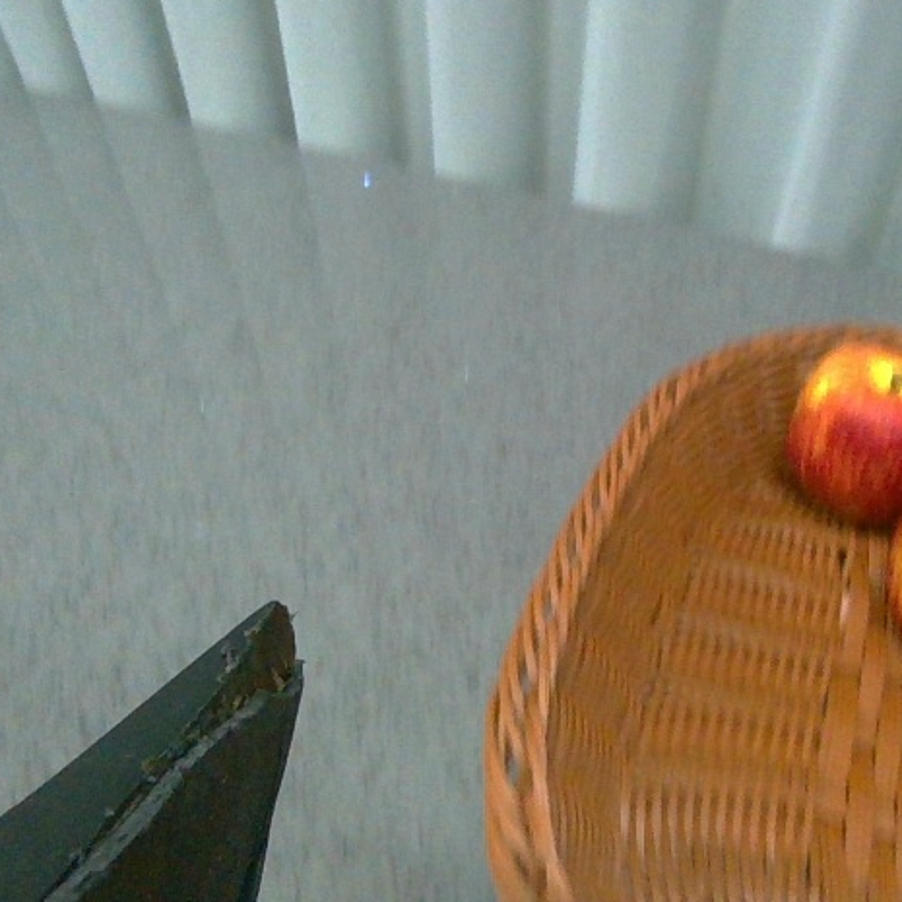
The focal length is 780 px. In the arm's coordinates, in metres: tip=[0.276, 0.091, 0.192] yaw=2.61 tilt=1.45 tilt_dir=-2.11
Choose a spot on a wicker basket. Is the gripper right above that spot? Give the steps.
Wicker basket: at (714, 726)
Going straight down, the gripper lands: below the picture
Error right in the picture ~ 0.059 m
Error up in the picture ~ 0.088 m
Picture right, in the arm's axes = (cos(yaw), sin(yaw)) = (cos(2.61), sin(2.61)) = (-0.862, 0.507)
Picture up, in the arm's axes = (-sin(yaw), cos(yaw)) = (-0.507, -0.862)
Move = error right * picture right + error up * picture up = 0.059 * (-0.862, 0.507) + 0.088 * (-0.507, -0.862) = (-0.095, -0.046) m
New position = tip + move = (0.276, 0.091) + (-0.095, -0.046) = (0.181, 0.045) m
Distance to move = sqrt((-0.095)**2 + (-0.046)**2) = 0.106 m
Lined up (within 0.02 m)? 0.106 >= 0.02, so no
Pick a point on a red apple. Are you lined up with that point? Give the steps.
Red apple: at (881, 421)
Going straight down, the gripper lands: below the picture
Error right in the picture ~ 0.128 m
Error up in the picture ~ 0.174 m
Picture right, in the arm's axes = (cos(yaw), sin(yaw)) = (cos(2.61), sin(2.61)) = (-0.862, 0.507)
Picture up, in the arm's axes = (-sin(yaw), cos(yaw)) = (-0.507, -0.862)
Move = error right * picture right + error up * picture up = 0.128 * (-0.862, 0.507) + 0.174 * (-0.507, -0.862) = (-0.199, -0.085) m
New position = tip + move = (0.276, 0.091) + (-0.199, -0.085) = (0.077, 0.006) m
Distance to move = sqrt((-0.199)**2 + (-0.085)**2) = 0.216 m
Lined up (within 0.02 m)? 0.216 >= 0.02, so no
